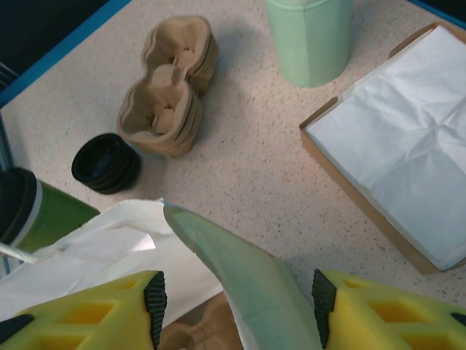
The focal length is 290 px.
Input: What advance is still needed to bring the fingertips level with the box seen at x=421, y=262 in m? No need to be exact. Digits only.
Output: 0.14
Input: Does the box seen at x=421, y=262 lie on the left-hand or right-hand side of the gripper?
Output: right
Input: Sideways, where's the paper seen at x=394, y=138 compared to the fingertips in m? No need to be exact. Digits only. Positive means right.
Output: +0.18
Input: How much more forward travel do the fingers need to be level with the paper seen at x=394, y=138 in m? No need to be exact. Digits only.
Output: 0.24
Input: The black lid seen at x=18, y=184 within 0.6 m of the fingers' ends?
Output: Yes.
